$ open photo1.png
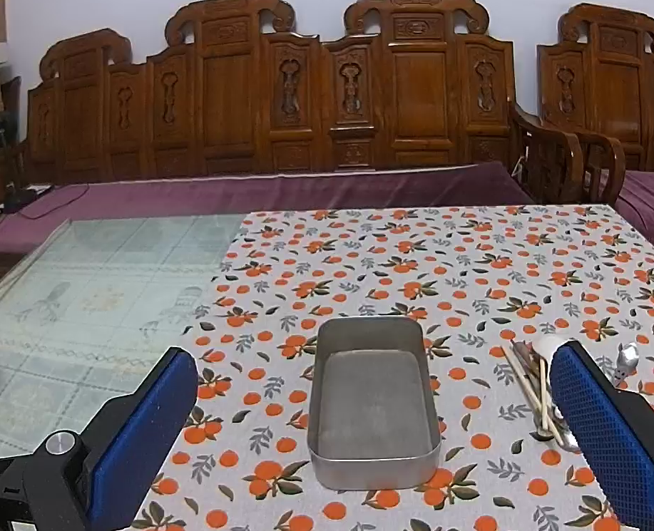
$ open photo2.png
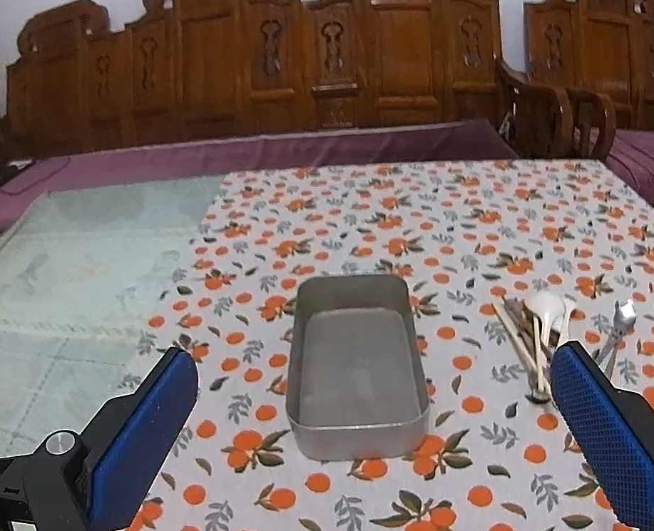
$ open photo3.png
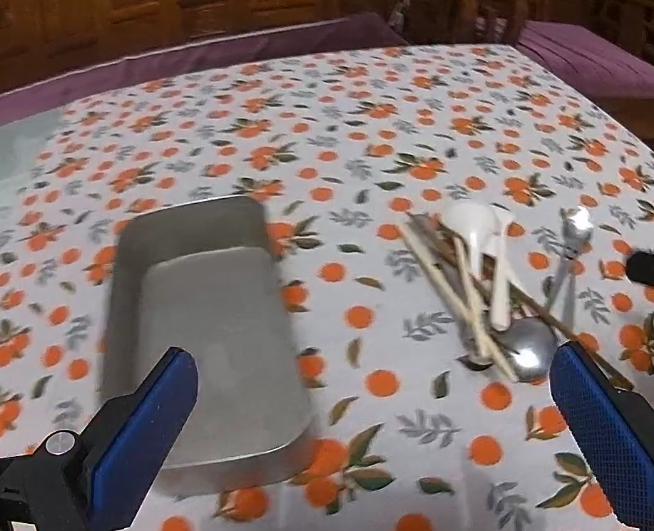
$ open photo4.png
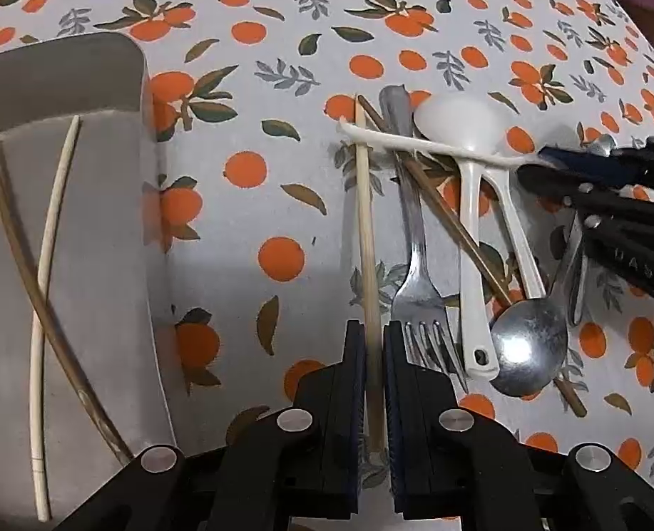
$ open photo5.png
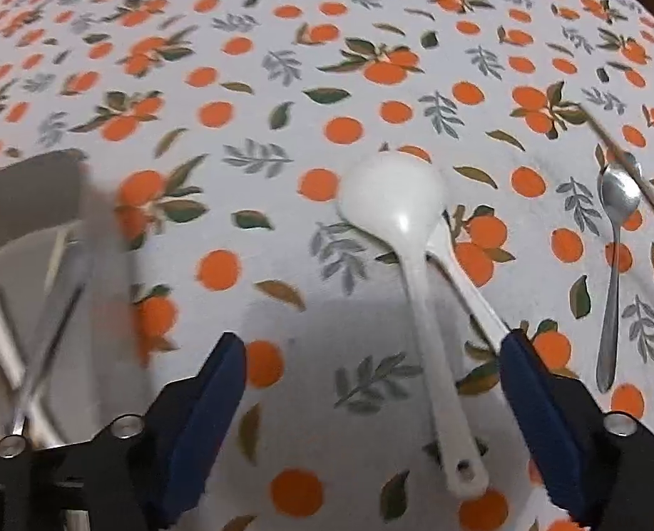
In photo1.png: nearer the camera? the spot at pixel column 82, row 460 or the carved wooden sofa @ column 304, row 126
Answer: the spot at pixel column 82, row 460
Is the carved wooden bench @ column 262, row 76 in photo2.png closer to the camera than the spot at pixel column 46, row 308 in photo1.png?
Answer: no
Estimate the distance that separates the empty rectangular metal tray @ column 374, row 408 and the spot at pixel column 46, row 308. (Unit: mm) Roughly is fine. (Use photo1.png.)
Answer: 613 mm
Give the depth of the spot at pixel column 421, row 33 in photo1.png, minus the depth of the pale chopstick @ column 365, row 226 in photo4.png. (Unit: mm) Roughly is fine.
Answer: 1171 mm
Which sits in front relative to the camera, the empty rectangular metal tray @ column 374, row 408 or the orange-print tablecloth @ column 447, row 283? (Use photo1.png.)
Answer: the empty rectangular metal tray
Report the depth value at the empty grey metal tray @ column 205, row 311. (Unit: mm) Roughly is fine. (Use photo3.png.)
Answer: 329 mm
